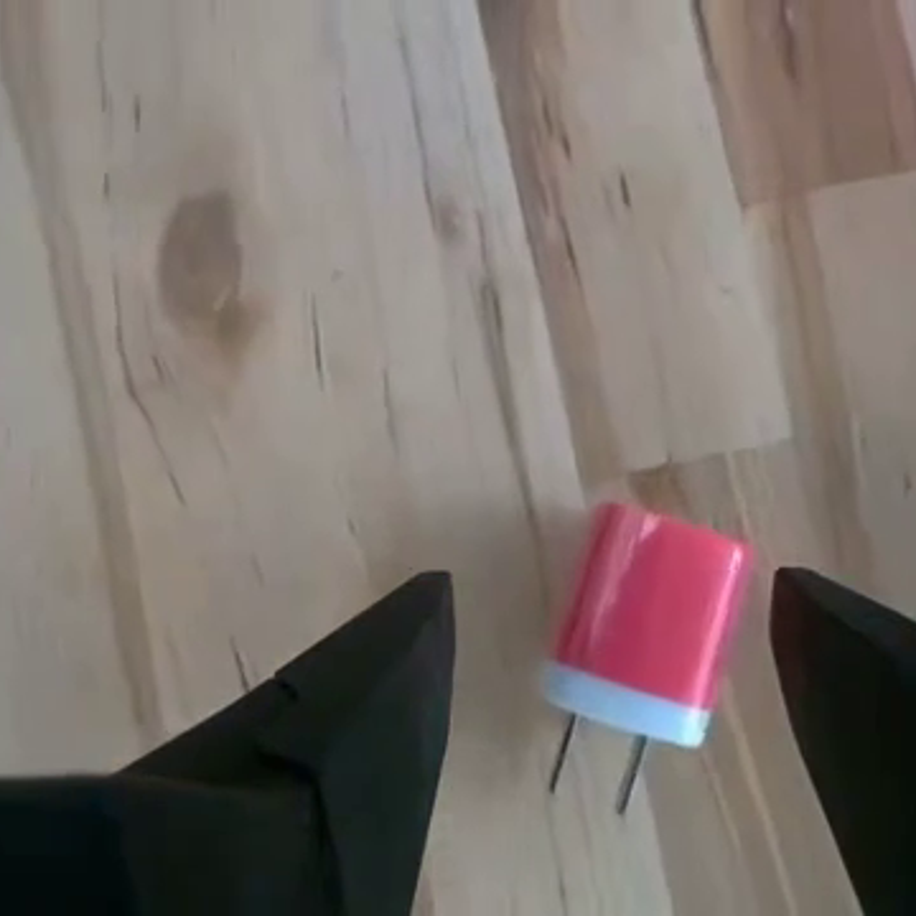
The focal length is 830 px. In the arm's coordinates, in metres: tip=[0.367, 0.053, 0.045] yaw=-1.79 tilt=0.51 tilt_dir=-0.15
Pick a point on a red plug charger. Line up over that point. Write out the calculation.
Red plug charger: pixel (650, 624)
Going straight down, the gripper lands at: (619, 595)
Error right in the image ≈ 0.005 m
Error up in the image ≈ -0.005 m
Image right, in the arm's axes = (cos(yaw), sin(yaw)) = (cos(-1.79), sin(-1.79)) = (-0.217, -0.976)
Image up, in the arm's axes = (-sin(yaw), cos(yaw)) = (0.976, -0.217)
Move = error right * image right + error up * image up = 0.005 * (-0.217, -0.976) + (-0.005) * (0.976, -0.217) = (-0.006, -0.004) m
Target = tip + move = (0.367, 0.053) + (-0.006, -0.004) = (0.361, 0.049) m
Distance to move = sqrt((-0.006)^2 + (-0.004)^2) = 0.007 m
Lined up already (within 0.02 m)? 0.007 < 0.02, so yes
